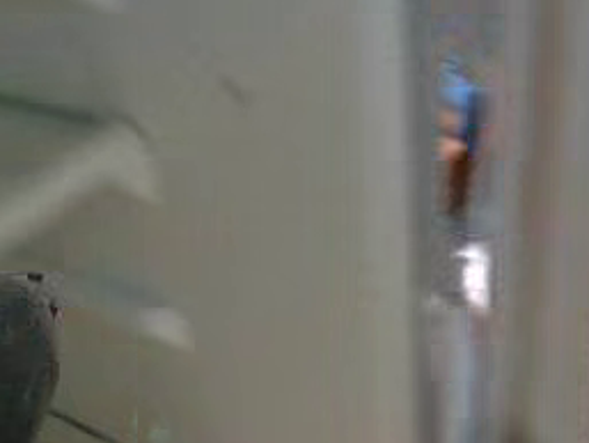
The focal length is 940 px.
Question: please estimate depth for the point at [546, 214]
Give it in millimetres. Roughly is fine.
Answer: 210mm

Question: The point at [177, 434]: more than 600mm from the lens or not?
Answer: no

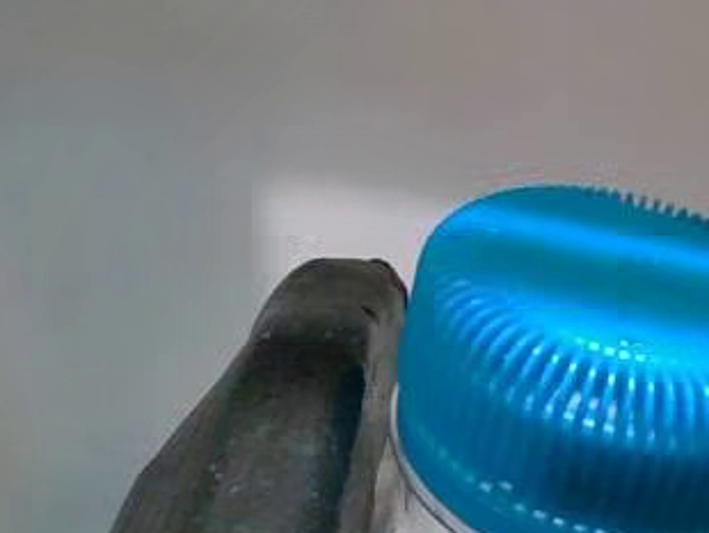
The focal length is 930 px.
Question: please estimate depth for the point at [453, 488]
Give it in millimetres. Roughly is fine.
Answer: 63mm

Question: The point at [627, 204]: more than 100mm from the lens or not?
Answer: no

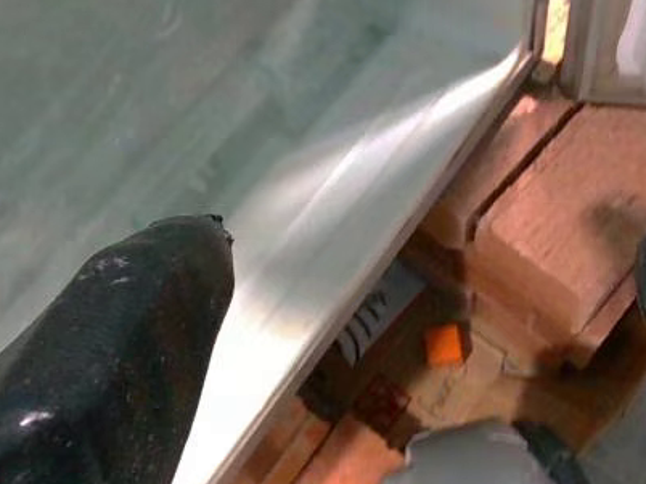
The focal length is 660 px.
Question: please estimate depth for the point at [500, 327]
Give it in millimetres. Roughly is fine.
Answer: 526mm

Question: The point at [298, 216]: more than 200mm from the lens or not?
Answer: yes

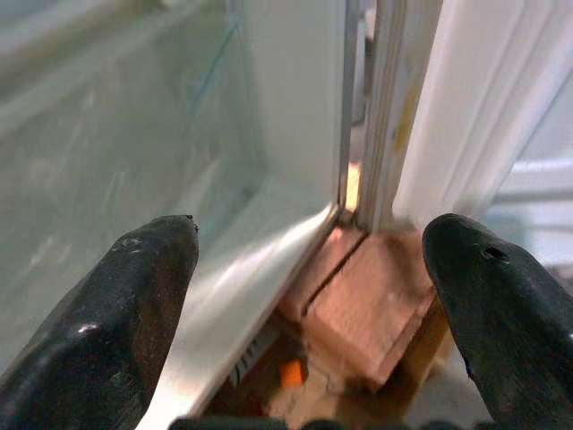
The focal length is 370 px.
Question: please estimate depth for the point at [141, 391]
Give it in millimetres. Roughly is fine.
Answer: 68mm

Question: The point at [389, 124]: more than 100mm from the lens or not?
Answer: yes

